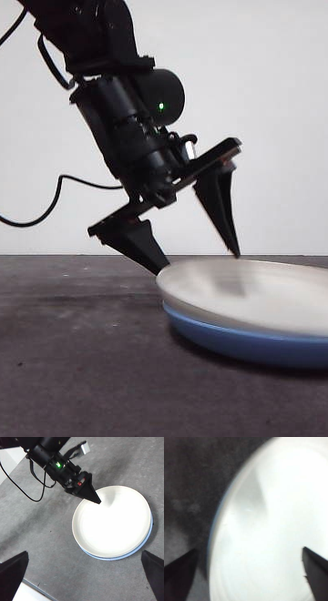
Question: Sideways move to line up with the white plate at (292, 512), please.
Answer: The lateral shift required before the jaws line up with the white plate at (292, 512) is 41 millimetres right.

Question: How far ahead of the fingertips is the white plate at (292, 512), measured along the gripper's pointing direction?
Answer: The forward offset of the white plate at (292, 512) from the gripper's fingertips along the gripper's axis is 66 millimetres.

